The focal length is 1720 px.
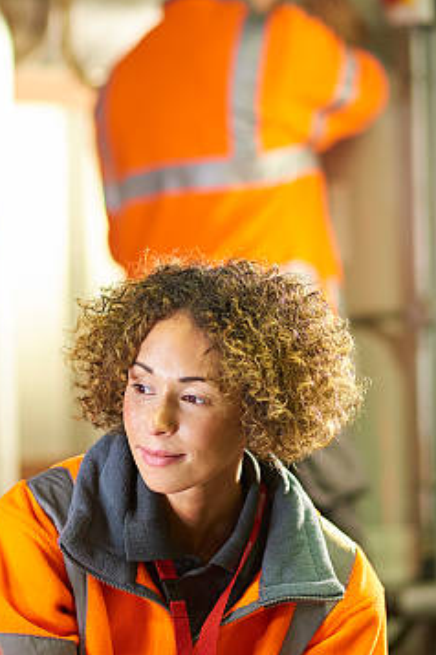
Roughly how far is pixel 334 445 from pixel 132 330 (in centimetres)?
163

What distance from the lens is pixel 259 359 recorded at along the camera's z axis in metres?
2.36

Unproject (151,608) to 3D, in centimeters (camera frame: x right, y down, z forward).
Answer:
(-9, 38, 234)

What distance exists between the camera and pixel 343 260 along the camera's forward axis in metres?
4.83

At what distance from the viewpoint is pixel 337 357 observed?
2.47 m

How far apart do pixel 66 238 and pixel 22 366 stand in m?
0.43

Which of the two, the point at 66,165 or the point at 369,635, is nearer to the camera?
the point at 369,635

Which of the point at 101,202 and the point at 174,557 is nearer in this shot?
the point at 174,557

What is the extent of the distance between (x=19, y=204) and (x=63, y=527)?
123 inches

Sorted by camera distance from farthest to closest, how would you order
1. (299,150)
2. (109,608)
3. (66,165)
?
(66,165)
(299,150)
(109,608)

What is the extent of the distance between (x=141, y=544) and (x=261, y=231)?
2.16m

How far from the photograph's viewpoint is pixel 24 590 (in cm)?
230

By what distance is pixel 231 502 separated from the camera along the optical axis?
2.46 m

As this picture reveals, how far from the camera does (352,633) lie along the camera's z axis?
2.36 m

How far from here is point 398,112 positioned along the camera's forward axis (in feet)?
15.7

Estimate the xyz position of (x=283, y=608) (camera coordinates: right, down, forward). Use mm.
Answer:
(88, 382, 2348)

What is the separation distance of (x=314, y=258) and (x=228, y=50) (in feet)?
1.94

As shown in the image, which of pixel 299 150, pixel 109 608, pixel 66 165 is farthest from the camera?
pixel 66 165

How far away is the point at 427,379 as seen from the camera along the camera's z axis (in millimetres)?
4775

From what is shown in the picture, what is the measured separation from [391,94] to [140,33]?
0.83m

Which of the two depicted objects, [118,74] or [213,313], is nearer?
[213,313]

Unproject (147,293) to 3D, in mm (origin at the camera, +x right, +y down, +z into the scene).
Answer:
(-100, -48, 2438)

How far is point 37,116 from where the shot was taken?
17.5ft
